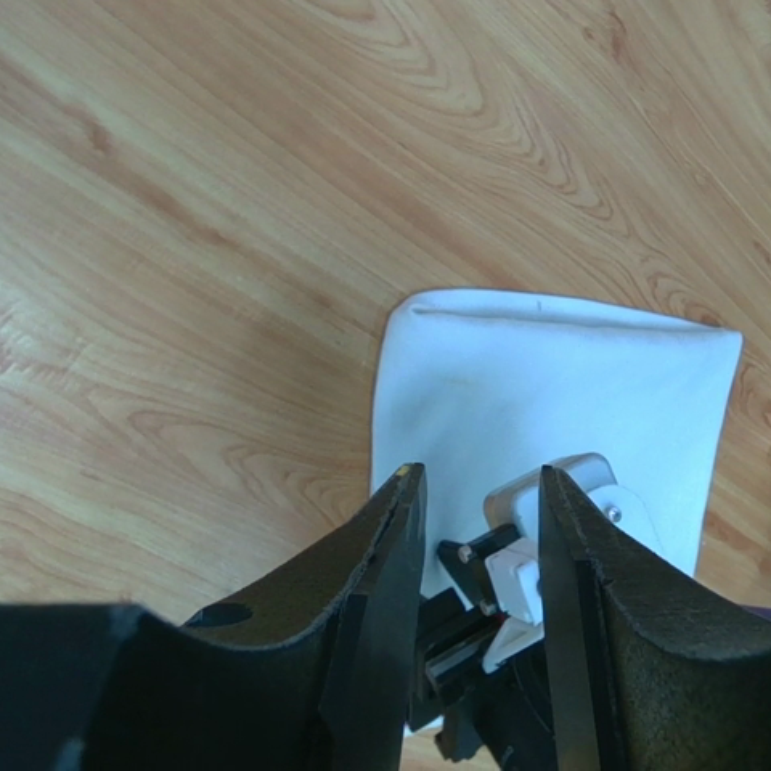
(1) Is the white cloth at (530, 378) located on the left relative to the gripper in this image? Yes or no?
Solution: No
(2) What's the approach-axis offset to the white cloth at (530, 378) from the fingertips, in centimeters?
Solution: 17.8 centimeters
